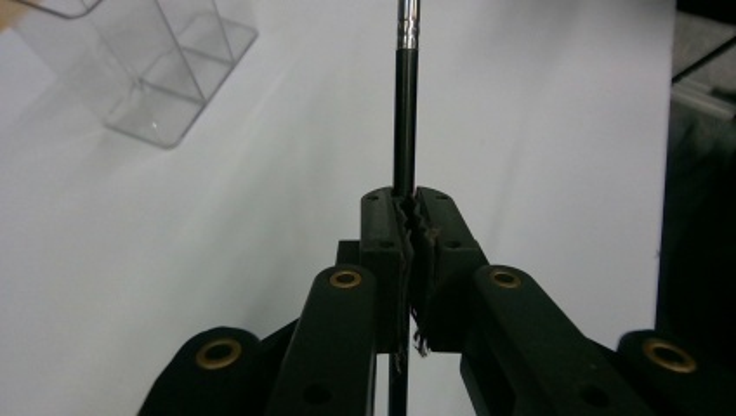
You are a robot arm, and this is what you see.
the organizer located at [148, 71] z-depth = 8.3 inches
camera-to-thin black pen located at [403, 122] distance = 3.9 inches
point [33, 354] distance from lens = 7.6 inches
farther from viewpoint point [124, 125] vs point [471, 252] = point [124, 125]
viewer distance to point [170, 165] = 9.7 inches
